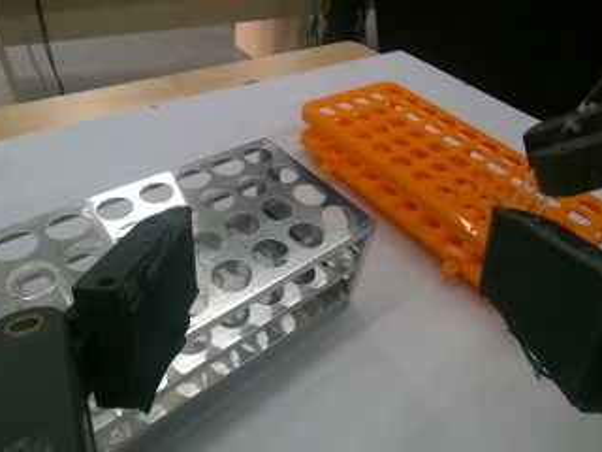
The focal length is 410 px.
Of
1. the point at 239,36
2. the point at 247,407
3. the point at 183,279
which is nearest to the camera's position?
the point at 183,279

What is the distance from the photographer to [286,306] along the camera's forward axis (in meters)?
0.22

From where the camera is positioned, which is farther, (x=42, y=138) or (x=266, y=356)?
(x=42, y=138)

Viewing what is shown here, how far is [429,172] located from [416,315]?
0.357 ft

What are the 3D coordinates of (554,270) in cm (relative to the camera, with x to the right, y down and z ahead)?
(4.7, 0.8, 7.7)

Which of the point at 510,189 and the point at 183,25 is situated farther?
the point at 183,25

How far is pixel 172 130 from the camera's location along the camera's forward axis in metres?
0.40

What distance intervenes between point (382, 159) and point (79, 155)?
0.26 m

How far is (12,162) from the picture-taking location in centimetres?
33.7

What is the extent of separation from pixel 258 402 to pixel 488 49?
1.19 metres

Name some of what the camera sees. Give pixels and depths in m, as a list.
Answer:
- orange rack [454, 174]: 0.313 m
- metal rack [209, 245]: 0.200 m

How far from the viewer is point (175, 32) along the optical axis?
2277mm

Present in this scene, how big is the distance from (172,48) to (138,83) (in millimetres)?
1849

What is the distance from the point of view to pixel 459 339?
265mm

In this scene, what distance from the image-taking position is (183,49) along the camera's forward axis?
2.12 meters

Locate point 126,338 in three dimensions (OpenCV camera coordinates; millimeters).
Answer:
(-28, 18, 66)

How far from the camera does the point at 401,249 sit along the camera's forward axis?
0.32 metres

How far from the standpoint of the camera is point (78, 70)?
6.006 feet
